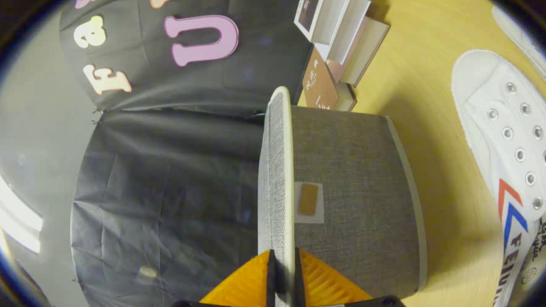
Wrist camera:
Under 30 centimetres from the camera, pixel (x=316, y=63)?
No.

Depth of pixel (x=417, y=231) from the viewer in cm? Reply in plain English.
Estimated at 16.8 centimetres.

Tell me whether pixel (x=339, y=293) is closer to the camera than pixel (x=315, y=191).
Yes.

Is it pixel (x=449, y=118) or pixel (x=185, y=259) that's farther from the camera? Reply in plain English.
Pixel (x=185, y=259) is farther.

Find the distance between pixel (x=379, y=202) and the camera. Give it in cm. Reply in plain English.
Close to 18.1 centimetres.

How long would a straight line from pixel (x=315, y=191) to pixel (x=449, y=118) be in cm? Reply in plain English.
Looks like 18.2 centimetres.

